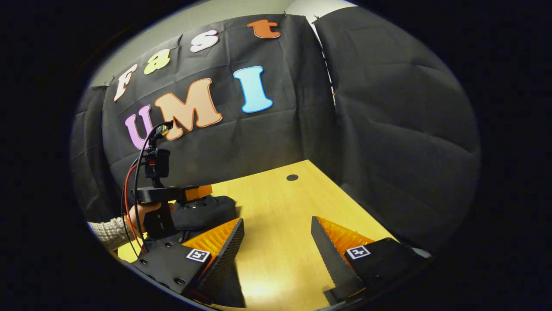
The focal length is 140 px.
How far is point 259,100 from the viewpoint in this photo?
0.651 meters

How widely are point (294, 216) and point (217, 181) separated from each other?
0.552 metres

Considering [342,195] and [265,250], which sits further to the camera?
[342,195]

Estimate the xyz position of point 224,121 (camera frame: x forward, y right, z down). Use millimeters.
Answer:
(667, -248, -278)

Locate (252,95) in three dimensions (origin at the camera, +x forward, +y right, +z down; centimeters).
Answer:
(63.5, -10.3, -42.9)

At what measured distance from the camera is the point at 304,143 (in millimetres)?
775

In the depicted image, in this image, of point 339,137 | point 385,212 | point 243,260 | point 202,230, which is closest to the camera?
point 243,260

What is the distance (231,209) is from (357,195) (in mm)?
797

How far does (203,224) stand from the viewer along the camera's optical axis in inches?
14.66

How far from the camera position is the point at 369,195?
27.71 inches

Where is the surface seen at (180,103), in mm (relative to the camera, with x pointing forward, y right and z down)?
(568, -497, -400)

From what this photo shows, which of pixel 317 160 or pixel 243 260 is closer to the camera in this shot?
pixel 243 260

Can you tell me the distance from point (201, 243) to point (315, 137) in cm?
80.4

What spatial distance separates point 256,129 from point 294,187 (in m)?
0.393

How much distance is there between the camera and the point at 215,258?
70 mm

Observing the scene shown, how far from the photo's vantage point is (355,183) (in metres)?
0.819

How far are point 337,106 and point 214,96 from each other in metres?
0.698

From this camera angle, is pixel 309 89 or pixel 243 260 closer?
pixel 243 260

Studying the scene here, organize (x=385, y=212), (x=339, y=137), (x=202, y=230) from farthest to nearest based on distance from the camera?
(x=339, y=137) → (x=385, y=212) → (x=202, y=230)

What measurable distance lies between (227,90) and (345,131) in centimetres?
71.2

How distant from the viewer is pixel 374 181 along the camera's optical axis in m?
0.649

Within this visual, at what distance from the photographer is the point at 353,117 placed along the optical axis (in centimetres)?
64.1

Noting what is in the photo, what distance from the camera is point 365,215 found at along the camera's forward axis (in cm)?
30.9
